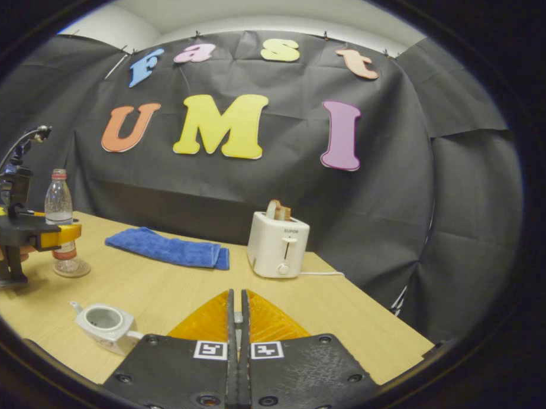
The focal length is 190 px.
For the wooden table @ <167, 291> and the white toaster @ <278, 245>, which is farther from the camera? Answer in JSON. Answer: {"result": "white toaster"}
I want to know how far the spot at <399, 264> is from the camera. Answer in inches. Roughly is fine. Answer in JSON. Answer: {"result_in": 25}
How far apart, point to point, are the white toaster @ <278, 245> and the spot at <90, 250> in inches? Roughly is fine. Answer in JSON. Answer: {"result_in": 20}
